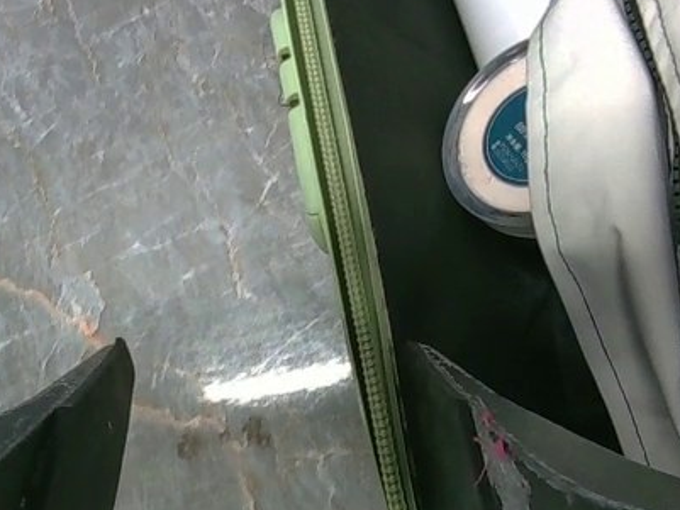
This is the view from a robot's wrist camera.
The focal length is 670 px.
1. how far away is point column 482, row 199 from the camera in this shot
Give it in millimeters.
215 mm from the camera.
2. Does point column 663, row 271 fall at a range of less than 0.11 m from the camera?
Nope.
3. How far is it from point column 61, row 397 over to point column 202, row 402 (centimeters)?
Somewhere around 14.7 cm.
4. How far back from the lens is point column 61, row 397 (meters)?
It's about 0.106 m away.
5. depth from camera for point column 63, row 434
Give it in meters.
Roughly 0.097 m from the viewpoint.
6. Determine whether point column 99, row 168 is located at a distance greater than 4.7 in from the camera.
Yep.
